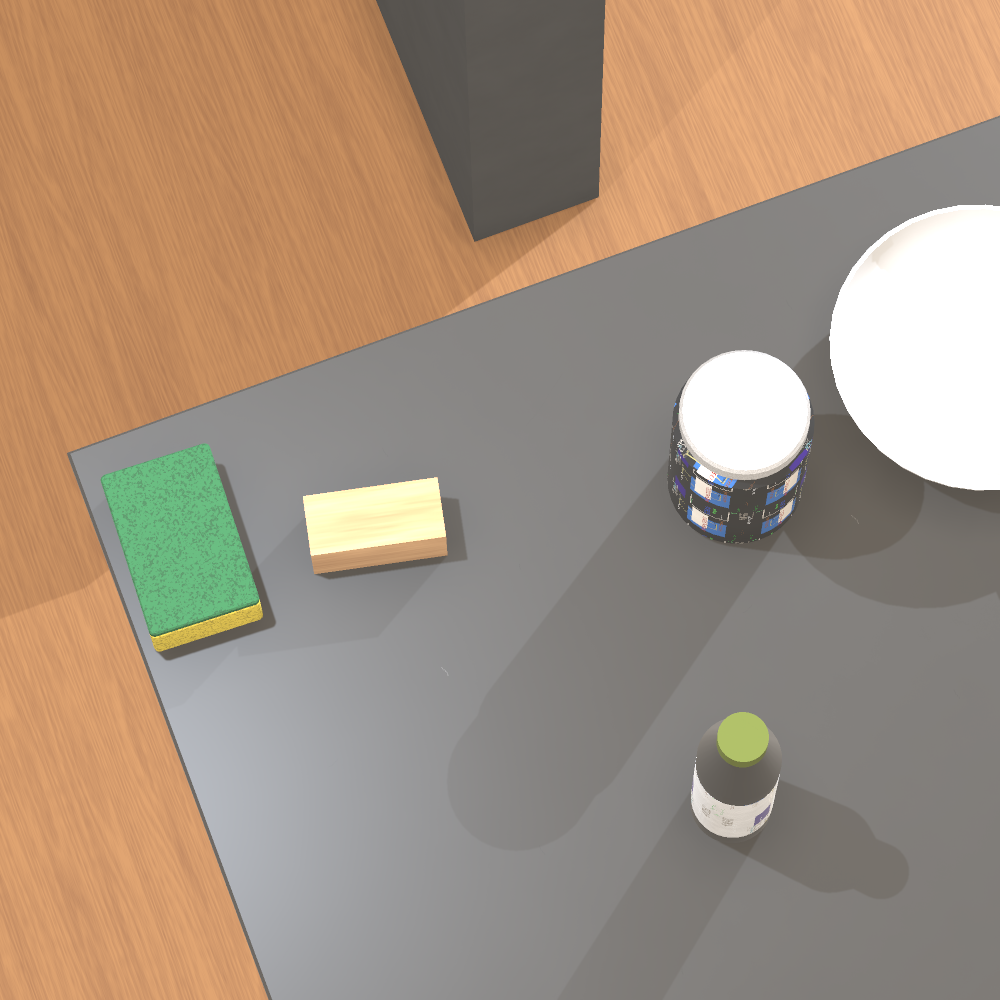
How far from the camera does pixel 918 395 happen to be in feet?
8.750

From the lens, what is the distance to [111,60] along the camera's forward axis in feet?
11.987

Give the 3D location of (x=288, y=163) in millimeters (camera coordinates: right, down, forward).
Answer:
(-182, -290, 3623)

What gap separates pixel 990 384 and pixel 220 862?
0.574 m

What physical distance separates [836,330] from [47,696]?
1060 millimetres

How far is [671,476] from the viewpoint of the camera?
261.1cm

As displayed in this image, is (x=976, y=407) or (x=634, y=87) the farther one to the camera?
(x=634, y=87)

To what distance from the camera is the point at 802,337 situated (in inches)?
105.68

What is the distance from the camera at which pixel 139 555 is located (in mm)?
2602

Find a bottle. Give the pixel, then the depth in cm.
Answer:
(735, 778), 246.0 cm

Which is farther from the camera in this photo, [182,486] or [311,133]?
[311,133]

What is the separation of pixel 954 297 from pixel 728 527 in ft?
0.735

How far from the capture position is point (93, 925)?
342.0cm

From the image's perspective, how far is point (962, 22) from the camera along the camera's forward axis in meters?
3.657

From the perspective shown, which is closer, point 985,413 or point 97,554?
point 985,413

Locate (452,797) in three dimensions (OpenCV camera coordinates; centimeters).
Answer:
(-2.9, 18.4, 259.4)

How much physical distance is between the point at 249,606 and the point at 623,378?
286 mm

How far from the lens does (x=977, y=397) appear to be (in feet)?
8.748

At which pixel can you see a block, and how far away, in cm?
(375, 525), 260.7 cm
